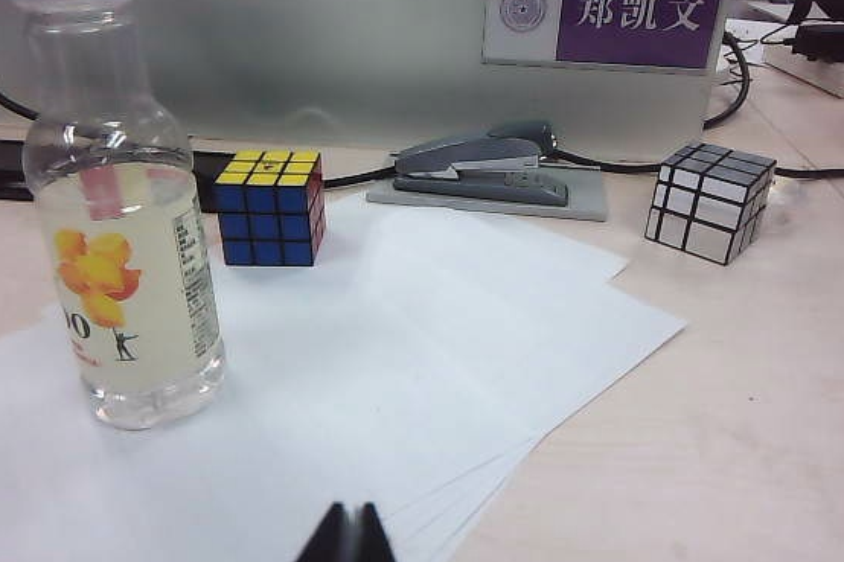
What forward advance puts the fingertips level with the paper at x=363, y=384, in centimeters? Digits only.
19.5
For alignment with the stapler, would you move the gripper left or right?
right
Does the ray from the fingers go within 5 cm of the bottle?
No.
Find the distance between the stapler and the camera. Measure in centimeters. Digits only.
52.6
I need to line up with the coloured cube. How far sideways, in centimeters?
left by 8.6
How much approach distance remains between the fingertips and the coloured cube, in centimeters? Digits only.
31.0
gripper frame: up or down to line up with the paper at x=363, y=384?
down
